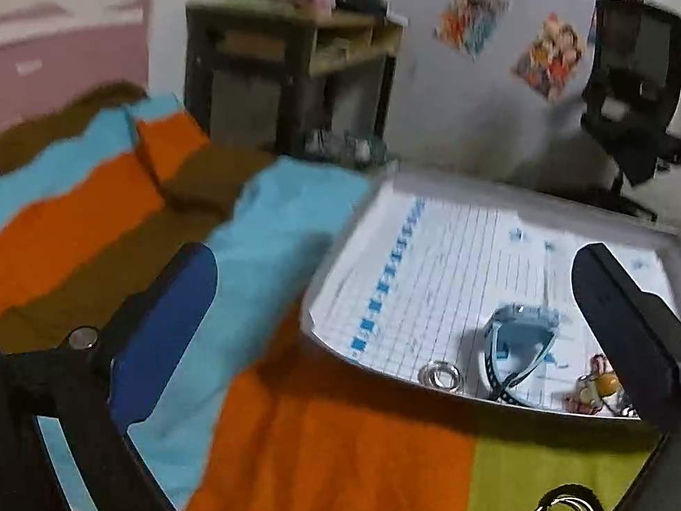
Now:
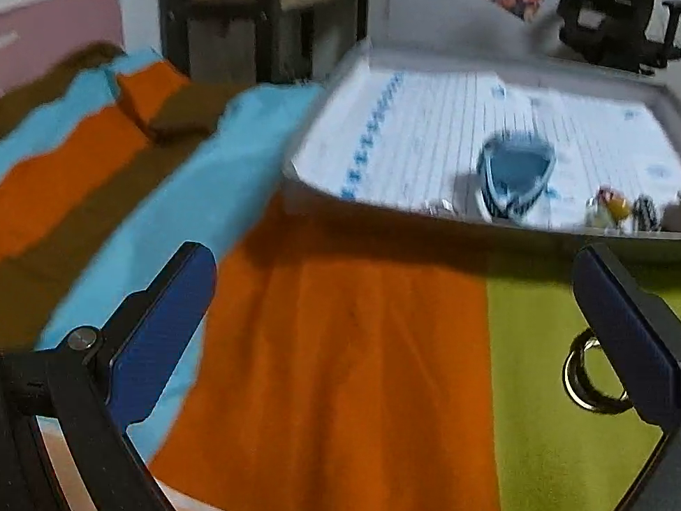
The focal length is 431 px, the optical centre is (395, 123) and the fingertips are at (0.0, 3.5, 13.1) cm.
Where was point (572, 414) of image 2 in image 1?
out of view
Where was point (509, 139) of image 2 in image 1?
[519, 313]
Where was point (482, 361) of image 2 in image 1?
[461, 509]
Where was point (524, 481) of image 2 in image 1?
out of view
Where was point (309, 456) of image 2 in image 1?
out of view
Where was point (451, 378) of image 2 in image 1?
out of view
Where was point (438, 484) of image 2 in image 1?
out of view
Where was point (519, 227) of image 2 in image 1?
[514, 404]
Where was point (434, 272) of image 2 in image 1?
[430, 429]
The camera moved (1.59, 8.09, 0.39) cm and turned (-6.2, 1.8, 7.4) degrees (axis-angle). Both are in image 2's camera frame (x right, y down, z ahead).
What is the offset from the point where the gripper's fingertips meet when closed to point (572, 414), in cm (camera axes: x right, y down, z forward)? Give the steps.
Same point in image 1: out of view, so can't triangulate
Estimated depth: about 17.7 cm
Right of the camera: about 9.5 cm
Down from the camera: about 15.5 cm
Offset = (right, down, depth) - fingertips = (9.5, 15.5, 17.7) - (0.0, 3.5, 13.1) = (9.5, 12.0, 4.6) cm
Between the fingers? no
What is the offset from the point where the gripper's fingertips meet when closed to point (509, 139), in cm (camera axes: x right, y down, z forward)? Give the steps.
Same point in image 1: (519, 313)
Lens distortion: too large to triangulate
Estimated depth: about 28.8 cm
Right of the camera: about 7.8 cm
Down from the camera: about 1.1 cm
Offset = (right, down, depth) - fingertips = (7.8, 1.1, 28.8) - (0.0, 3.5, 13.1) = (7.8, -2.4, 15.7) cm
Between the fingers? no
